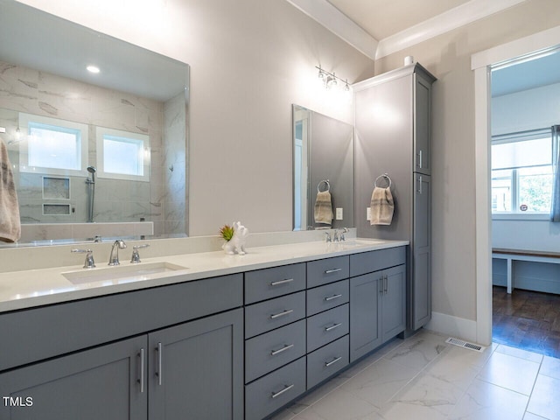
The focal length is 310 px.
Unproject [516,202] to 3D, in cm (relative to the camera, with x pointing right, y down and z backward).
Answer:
(327, -10, -428)

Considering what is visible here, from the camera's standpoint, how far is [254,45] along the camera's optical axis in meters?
2.10

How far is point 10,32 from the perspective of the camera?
4.14 feet

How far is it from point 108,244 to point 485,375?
2392 mm

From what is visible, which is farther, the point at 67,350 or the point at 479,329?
the point at 479,329

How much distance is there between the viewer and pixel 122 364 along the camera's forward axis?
1.02 m

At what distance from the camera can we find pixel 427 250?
270 centimetres

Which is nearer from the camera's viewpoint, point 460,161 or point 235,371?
point 235,371

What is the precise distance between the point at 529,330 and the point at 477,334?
0.68 meters

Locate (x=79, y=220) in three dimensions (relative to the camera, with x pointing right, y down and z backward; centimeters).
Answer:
(-92, 5, -141)

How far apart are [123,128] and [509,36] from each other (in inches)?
112

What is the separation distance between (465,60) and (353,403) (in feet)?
8.99

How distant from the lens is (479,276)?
2.51m

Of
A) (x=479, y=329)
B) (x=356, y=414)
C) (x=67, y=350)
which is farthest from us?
(x=479, y=329)

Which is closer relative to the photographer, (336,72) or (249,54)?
(249,54)

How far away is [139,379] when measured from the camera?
105 cm

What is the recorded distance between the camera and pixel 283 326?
1.53 metres

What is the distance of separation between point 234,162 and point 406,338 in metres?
2.02

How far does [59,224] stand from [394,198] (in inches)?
91.3

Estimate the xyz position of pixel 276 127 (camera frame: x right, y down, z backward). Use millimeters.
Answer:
(-29, -600, -2246)

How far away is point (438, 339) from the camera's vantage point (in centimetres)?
258

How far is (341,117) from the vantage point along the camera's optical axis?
283cm

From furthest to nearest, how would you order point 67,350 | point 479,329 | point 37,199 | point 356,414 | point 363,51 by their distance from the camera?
point 363,51 > point 479,329 > point 356,414 > point 37,199 > point 67,350
